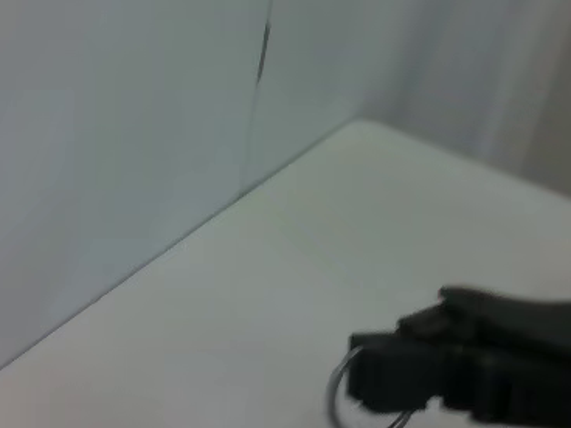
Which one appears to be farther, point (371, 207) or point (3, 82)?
point (371, 207)

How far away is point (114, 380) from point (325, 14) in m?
0.33

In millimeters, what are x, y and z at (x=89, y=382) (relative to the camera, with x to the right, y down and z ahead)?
(-113, 97, 548)

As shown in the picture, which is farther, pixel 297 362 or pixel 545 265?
pixel 545 265

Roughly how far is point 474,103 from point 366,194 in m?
0.55

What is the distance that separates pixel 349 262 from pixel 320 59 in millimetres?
171

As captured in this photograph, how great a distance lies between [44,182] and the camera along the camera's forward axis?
49.4cm

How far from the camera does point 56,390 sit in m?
0.54

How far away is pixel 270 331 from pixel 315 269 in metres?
0.08

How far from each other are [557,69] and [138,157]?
4.311 ft

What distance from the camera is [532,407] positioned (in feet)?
0.98

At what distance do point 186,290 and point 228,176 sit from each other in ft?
0.34

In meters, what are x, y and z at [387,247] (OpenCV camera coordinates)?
(0.076, 0.025, 0.716)

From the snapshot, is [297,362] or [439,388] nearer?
[439,388]

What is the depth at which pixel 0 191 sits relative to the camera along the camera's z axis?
1.528 ft

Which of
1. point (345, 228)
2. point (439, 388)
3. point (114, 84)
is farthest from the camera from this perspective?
point (345, 228)

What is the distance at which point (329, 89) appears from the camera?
31.31 inches

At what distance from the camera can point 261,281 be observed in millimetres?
655

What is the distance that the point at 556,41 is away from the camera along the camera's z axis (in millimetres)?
1604

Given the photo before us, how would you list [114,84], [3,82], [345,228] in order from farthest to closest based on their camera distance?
[345,228]
[114,84]
[3,82]

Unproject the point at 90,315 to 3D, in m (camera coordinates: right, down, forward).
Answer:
(-0.122, 0.064, 0.592)

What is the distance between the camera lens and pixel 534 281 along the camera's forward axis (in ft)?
2.33

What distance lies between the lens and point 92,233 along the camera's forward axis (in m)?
0.56
